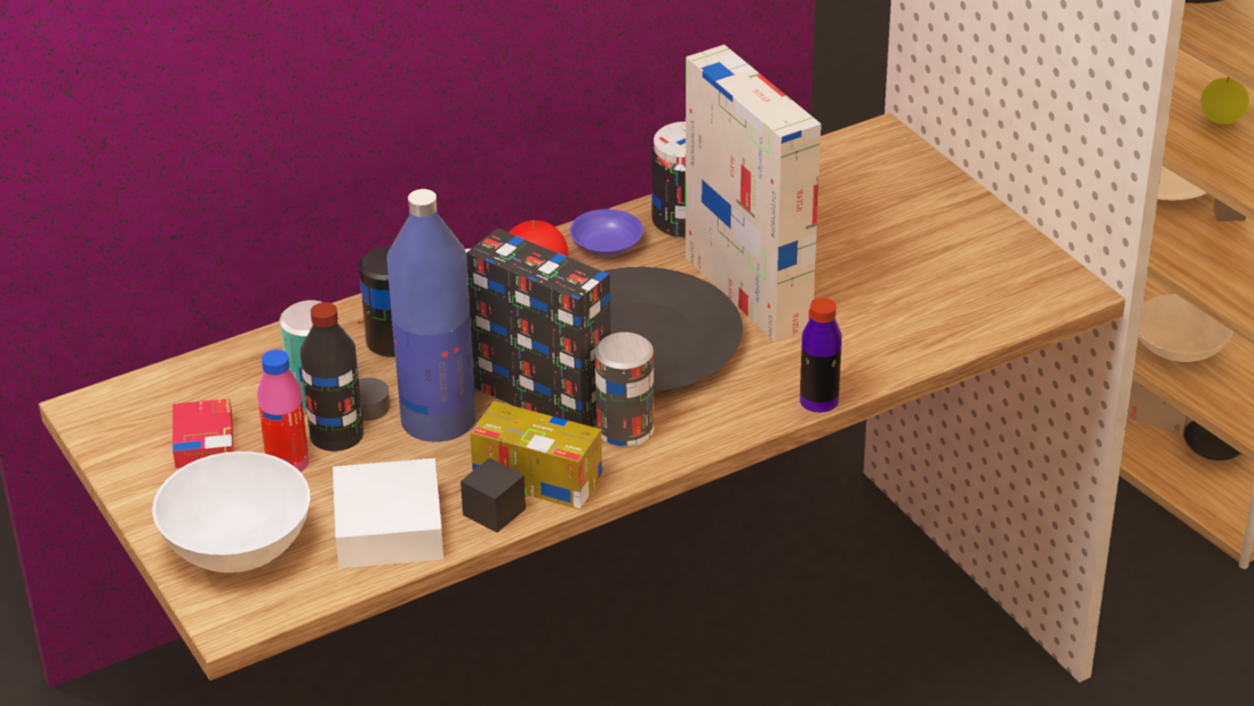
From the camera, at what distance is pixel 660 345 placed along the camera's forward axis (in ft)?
10.047

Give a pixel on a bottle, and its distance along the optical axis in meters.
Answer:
[282,411], 2.827 meters

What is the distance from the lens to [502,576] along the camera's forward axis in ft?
12.177

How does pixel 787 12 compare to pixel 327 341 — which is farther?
pixel 787 12

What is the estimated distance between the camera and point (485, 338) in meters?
2.944

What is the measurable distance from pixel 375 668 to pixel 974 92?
3.784 feet

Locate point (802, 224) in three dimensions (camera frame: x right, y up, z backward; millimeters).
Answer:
(206, 151, -2984)

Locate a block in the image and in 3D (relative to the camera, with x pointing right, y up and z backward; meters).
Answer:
[493,495], at (-0.147, -0.155, -2.778)

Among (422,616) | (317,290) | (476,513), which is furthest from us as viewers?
(422,616)

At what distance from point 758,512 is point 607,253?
2.503ft

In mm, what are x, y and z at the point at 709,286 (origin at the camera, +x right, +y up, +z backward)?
(102, 82, -3129)

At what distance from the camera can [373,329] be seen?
3.034 metres

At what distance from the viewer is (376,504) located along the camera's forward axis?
9.096 ft

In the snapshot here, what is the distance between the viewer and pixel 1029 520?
350.2 centimetres

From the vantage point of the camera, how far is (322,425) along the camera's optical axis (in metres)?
2.896

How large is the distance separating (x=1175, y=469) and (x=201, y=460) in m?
1.677

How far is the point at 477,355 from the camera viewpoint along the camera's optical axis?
2.970 m

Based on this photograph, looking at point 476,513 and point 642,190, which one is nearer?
point 476,513

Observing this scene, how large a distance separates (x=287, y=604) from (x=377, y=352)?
1.430 ft
